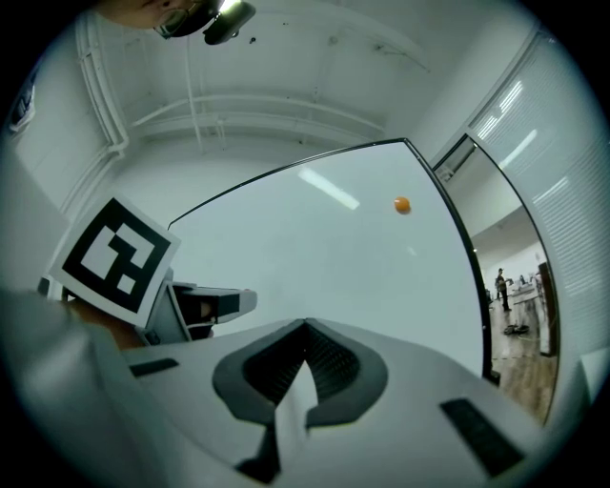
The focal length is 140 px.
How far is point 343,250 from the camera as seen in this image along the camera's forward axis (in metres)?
0.26

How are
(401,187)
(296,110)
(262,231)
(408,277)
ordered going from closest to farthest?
(408,277)
(401,187)
(262,231)
(296,110)

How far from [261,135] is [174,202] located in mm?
1501

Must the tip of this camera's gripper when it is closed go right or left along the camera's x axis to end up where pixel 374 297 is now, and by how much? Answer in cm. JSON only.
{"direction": "right", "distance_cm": 11.3}

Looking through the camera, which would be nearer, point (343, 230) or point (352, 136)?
point (343, 230)

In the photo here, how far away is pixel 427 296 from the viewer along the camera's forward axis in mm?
175

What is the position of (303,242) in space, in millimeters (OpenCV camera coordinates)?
(-5, -2, 290)

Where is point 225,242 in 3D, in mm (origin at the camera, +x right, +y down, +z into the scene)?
(-228, -3, 376)

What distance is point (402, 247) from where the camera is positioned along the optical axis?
0.720ft

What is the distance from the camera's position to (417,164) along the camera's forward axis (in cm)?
27.2

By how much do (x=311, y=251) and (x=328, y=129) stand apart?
207.1 centimetres

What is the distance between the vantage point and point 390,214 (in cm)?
25.0

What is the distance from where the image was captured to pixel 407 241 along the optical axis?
220 millimetres

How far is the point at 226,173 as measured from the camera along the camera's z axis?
1332mm

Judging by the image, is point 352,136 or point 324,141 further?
point 324,141

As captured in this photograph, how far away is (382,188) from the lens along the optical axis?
0.28 metres

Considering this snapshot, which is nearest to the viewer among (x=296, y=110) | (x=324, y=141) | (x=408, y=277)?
(x=408, y=277)

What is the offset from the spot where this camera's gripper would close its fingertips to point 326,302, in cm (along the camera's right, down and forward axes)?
(4.0, 4.5, 12.1)

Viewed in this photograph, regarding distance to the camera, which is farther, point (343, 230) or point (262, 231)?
point (262, 231)

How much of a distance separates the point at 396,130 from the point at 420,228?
2.19 m

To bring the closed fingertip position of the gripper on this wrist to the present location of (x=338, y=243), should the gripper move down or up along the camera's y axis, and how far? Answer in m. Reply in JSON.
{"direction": "up", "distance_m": 0.053}

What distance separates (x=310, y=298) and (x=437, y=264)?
0.22 m

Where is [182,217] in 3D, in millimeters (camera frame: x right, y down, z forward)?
(-620, -129, 587)

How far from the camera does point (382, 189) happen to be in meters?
0.28

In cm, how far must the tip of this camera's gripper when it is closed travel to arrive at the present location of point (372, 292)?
15.4

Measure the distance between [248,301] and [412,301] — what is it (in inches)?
9.06

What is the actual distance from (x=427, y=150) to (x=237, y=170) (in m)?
2.05
